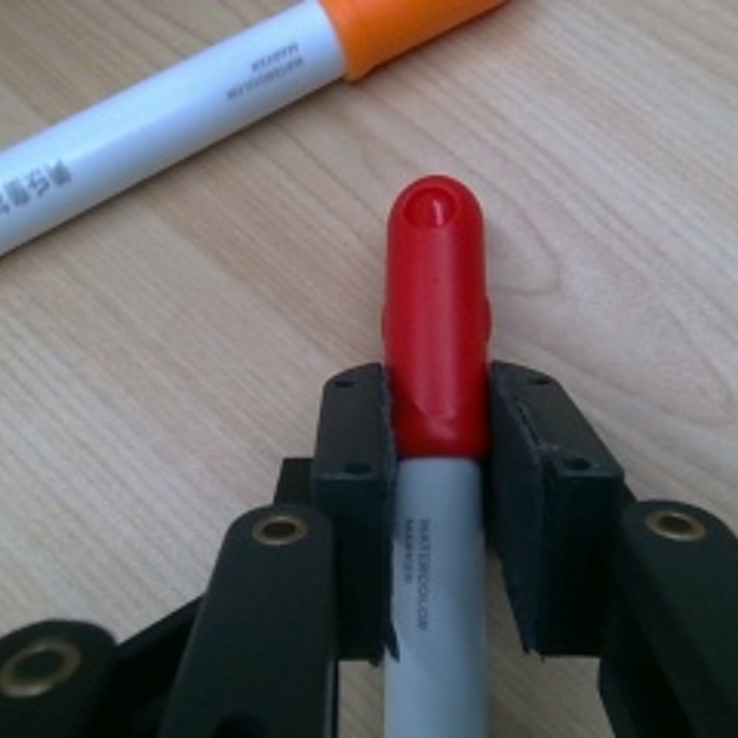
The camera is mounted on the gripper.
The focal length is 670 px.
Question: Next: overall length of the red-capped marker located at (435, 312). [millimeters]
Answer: 39 millimeters.

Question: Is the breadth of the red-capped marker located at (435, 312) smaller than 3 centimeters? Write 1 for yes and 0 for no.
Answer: 1

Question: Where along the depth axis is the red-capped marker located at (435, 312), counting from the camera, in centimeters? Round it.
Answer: 9 centimeters.

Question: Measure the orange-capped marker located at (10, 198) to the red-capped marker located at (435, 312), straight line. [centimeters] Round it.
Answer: 8 centimeters.

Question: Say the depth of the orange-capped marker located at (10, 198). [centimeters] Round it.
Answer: 11 centimeters.

